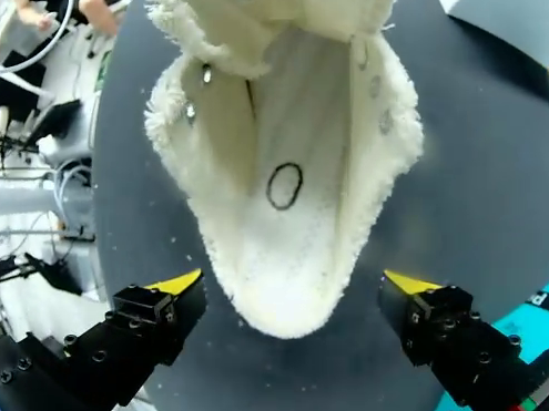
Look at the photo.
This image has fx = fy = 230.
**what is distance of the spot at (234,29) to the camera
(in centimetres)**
7.6 cm

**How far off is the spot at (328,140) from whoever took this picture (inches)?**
6.0 in

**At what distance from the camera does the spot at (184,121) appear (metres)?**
0.078 m

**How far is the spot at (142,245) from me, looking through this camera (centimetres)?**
17.7 cm

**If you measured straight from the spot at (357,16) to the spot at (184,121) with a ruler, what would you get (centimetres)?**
8.4 cm

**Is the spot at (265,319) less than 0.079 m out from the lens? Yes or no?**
no

